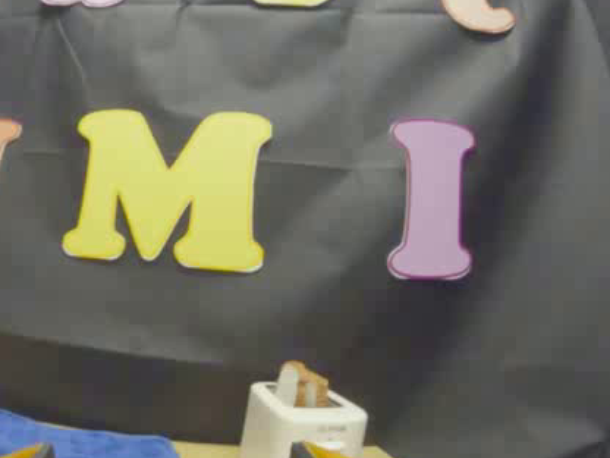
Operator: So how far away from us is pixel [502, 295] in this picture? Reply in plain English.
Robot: Pixel [502, 295] is at a depth of 0.754 m.
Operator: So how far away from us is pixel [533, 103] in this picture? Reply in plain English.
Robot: Pixel [533, 103] is at a depth of 0.823 m.
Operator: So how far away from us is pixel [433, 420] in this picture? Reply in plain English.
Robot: Pixel [433, 420] is at a depth of 0.752 m.
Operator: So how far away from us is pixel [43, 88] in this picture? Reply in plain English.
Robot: Pixel [43, 88] is at a depth of 0.832 m.
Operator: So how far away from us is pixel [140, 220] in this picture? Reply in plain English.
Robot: Pixel [140, 220] is at a depth of 0.782 m.
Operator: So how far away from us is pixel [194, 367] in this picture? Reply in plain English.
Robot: Pixel [194, 367] is at a depth of 0.738 m.
